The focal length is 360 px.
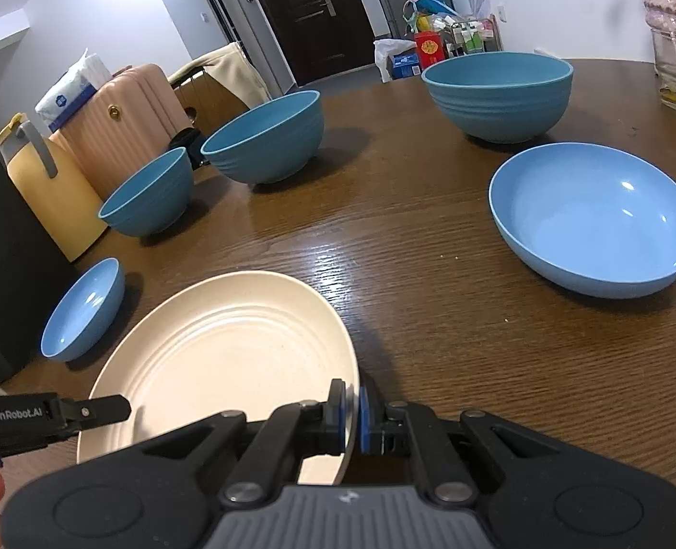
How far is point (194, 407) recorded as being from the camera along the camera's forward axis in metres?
0.19

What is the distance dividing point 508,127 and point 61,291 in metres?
0.71

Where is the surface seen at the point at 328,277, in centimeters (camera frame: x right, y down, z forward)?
(-0.7, 0.2, 26.0)

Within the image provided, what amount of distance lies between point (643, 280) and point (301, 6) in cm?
508.1

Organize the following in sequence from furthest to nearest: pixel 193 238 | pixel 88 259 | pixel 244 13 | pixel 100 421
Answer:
pixel 244 13 > pixel 88 259 > pixel 193 238 > pixel 100 421

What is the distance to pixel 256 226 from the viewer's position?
35.3 centimetres

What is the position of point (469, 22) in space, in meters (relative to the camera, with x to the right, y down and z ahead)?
(0.704, -1.434, 1.532)

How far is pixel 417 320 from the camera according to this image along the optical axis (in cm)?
20.5

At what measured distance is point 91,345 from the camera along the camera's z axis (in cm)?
30.9

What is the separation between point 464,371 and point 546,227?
0.12 m

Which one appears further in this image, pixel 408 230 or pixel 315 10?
pixel 315 10

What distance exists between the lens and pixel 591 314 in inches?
6.41

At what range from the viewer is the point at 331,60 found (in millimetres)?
4218

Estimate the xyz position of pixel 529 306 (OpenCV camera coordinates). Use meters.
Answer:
(0.109, 0.017, 0.183)

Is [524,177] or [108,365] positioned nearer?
[108,365]

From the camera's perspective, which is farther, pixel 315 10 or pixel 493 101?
pixel 315 10

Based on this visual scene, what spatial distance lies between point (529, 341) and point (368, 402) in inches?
4.28

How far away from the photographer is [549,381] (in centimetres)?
14.8

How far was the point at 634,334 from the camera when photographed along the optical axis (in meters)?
0.14

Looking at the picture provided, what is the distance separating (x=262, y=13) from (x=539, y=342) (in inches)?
203.37

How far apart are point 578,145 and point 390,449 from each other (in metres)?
0.26

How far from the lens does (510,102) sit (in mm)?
246

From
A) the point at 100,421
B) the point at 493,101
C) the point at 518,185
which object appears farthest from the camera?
the point at 493,101
